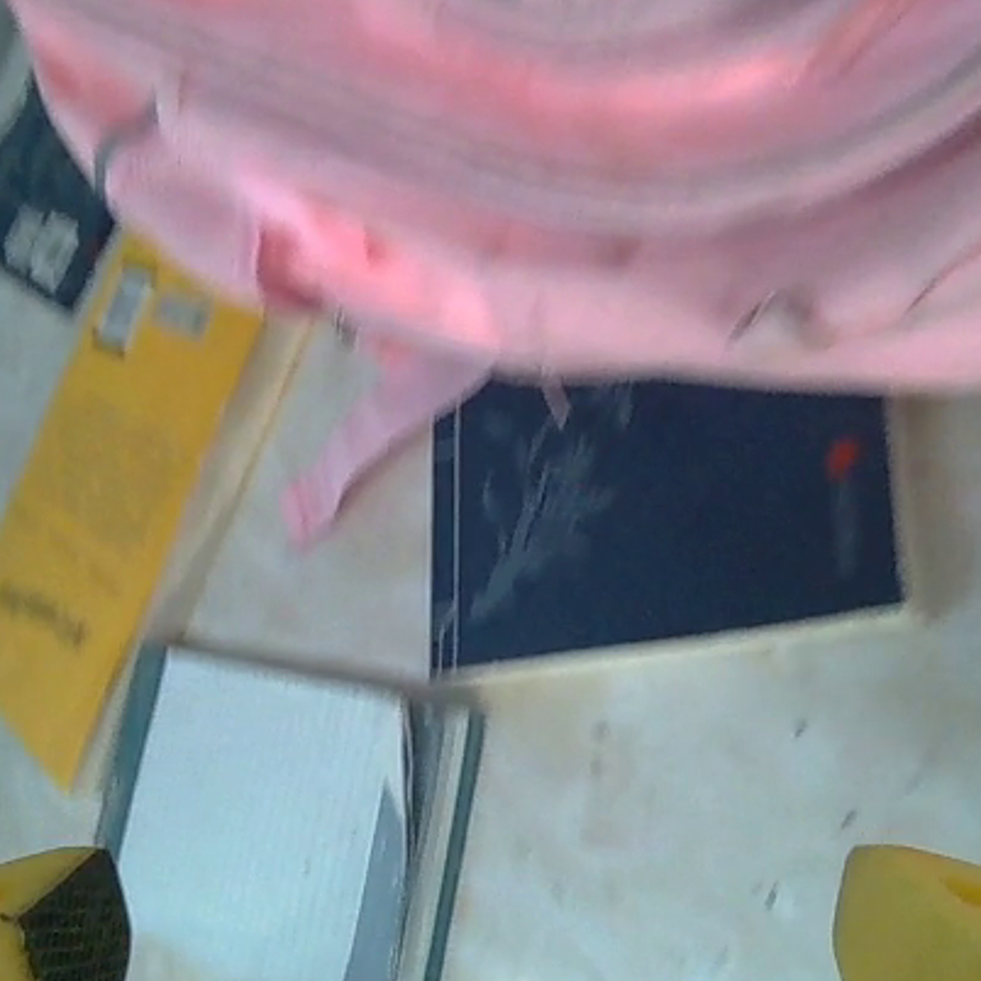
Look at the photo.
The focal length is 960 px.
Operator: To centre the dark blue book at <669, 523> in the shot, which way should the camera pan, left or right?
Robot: right
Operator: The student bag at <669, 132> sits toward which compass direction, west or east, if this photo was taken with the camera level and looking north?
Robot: east
